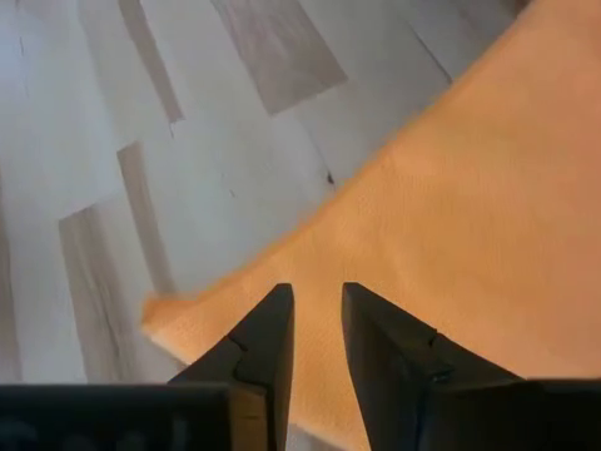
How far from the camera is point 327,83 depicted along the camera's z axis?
0.717 feet

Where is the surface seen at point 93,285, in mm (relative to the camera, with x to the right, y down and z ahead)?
(-106, 30, 199)

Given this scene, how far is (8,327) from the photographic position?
0.198 metres

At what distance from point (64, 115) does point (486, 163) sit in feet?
0.790

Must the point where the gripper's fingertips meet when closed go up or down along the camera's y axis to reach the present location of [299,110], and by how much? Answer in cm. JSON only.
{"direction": "up", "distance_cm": 8.0}

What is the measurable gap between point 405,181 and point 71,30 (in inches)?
9.72

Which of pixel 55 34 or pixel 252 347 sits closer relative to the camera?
pixel 252 347

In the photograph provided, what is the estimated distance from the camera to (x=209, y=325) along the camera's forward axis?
182mm

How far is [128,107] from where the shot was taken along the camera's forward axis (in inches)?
9.27

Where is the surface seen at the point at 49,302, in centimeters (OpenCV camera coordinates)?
(-12.9, 4.0, 19.9)

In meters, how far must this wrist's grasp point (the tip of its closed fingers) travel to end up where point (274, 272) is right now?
0.079

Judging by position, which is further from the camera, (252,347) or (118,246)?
(118,246)

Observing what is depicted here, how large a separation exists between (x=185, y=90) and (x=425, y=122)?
0.135 metres

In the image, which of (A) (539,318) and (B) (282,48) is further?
(B) (282,48)

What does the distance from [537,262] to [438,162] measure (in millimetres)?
60

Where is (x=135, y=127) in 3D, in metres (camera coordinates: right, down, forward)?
(-0.096, -0.057, 0.229)

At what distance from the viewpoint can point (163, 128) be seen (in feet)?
0.741

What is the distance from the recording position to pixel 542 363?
0.529 ft

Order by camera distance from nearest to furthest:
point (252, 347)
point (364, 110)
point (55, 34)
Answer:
point (252, 347)
point (364, 110)
point (55, 34)

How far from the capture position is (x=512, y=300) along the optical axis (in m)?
0.170

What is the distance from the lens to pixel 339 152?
0.203m

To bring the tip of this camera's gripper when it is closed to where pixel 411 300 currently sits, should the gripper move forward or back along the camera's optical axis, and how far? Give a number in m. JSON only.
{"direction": "forward", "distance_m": 0.067}

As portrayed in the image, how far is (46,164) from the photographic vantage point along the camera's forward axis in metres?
0.230

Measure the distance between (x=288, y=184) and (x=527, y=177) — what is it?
0.355ft

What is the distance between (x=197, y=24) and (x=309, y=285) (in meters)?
0.180

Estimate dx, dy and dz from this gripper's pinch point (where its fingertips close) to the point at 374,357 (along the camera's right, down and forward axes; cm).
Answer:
(1.2, 0.8, -2.6)

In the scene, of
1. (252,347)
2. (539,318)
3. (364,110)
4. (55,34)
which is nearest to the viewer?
(252,347)
